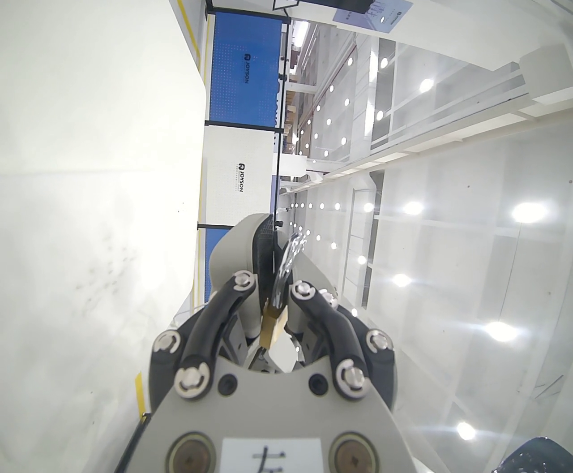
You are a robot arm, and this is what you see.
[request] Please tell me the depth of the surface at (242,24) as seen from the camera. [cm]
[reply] 248.6 cm
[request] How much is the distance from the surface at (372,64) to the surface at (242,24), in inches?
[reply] 164.0 in
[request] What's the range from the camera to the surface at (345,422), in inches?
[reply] 2.1 in
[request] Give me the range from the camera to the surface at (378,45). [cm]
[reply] 497.9 cm
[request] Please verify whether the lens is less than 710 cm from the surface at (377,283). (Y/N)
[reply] Y
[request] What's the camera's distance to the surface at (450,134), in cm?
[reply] 356.7 cm
